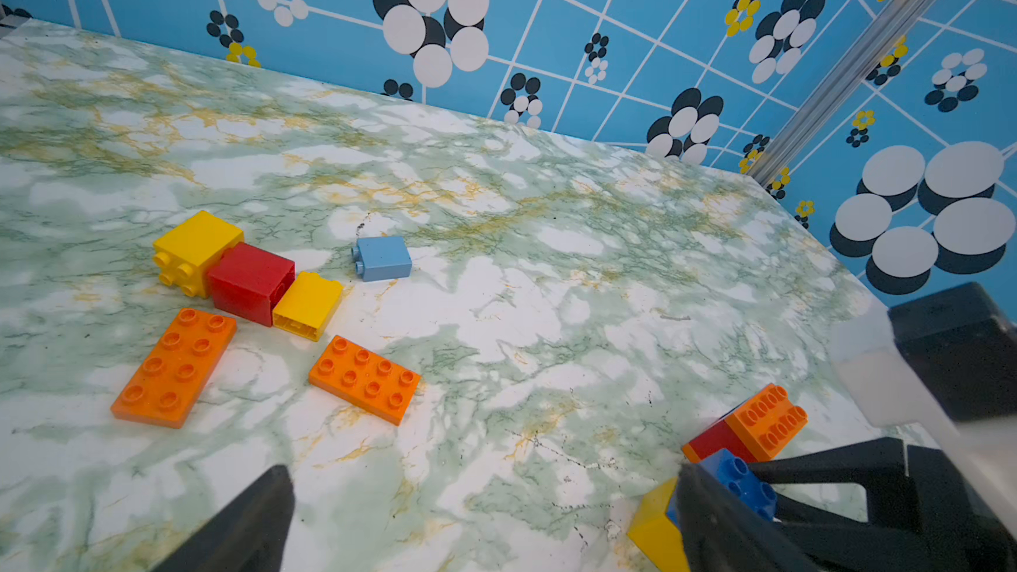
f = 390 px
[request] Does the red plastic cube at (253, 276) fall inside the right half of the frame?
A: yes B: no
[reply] B
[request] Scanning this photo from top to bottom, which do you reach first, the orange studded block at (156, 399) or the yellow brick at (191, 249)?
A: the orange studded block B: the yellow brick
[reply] B
